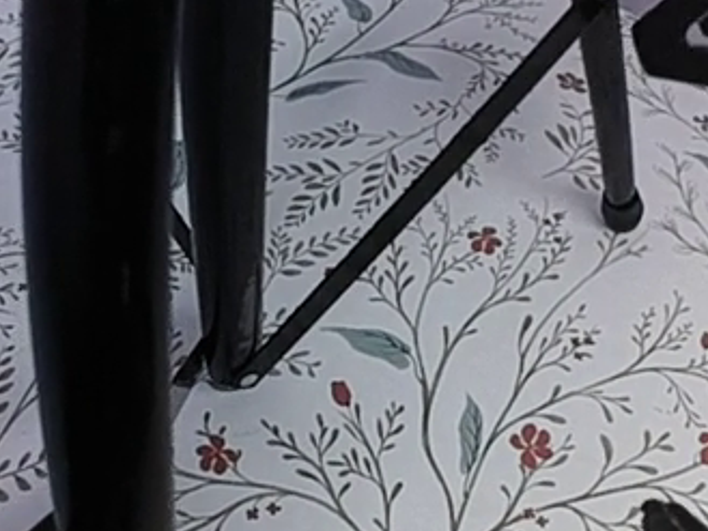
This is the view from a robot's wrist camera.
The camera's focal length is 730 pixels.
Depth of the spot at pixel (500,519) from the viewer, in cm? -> The depth is 22.8 cm.
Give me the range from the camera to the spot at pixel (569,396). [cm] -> About 25.8 cm.
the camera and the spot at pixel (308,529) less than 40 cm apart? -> Yep.
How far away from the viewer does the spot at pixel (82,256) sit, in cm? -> Around 6.3 cm.
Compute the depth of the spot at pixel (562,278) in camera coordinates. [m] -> It's about 0.290 m away.
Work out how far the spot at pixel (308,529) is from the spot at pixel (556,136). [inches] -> It comes to 8.7 in.
